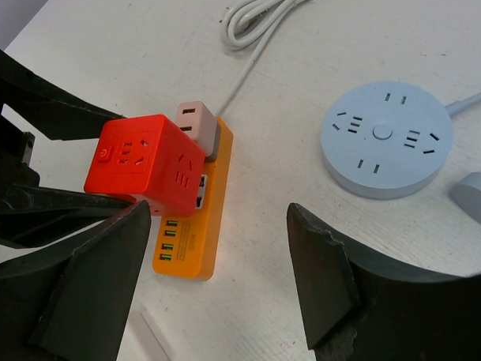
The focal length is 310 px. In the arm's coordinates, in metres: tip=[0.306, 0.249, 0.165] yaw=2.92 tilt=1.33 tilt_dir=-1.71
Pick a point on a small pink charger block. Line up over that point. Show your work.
Small pink charger block: pixel (196, 120)
Spot straight below the gripper: (278, 260)
Gap right in the picture ≈ -0.048 m
Gap up in the picture ≈ 0.106 m
Picture right, in the arm's axes = (cos(yaw), sin(yaw)) = (cos(2.92), sin(2.92)) = (-0.976, 0.220)
Picture up, in the arm's axes = (-sin(yaw), cos(yaw)) = (-0.220, -0.976)
Move = gap right * picture right + gap up * picture up = -0.048 * (-0.976, 0.220) + 0.106 * (-0.220, -0.976) = (0.024, -0.114) m
Goal = tip + move = (0.306, 0.249) + (0.024, -0.114) = (0.330, 0.135) m
Length of the move = sqrt(0.024^2 + (-0.114)^2) = 0.116 m
Lined up already (within 0.02 m)? 0.116 >= 0.02, so no
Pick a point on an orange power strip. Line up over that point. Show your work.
Orange power strip: pixel (187, 240)
Spot straight below the gripper: (278, 260)
Gap right in the picture ≈ -0.075 m
Gap up in the picture ≈ 0.016 m
Picture right, in the arm's axes = (cos(yaw), sin(yaw)) = (cos(2.92), sin(2.92)) = (-0.976, 0.220)
Picture up, in the arm's axes = (-sin(yaw), cos(yaw)) = (-0.220, -0.976)
Move = gap right * picture right + gap up * picture up = -0.075 * (-0.976, 0.220) + 0.016 * (-0.220, -0.976) = (0.070, -0.032) m
Goal = tip + move = (0.306, 0.249) + (0.070, -0.032) = (0.376, 0.217) m
Length of the move = sqrt(0.070^2 + (-0.032)^2) = 0.077 m
Lined up already (within 0.02 m)? 0.077 >= 0.02, so no
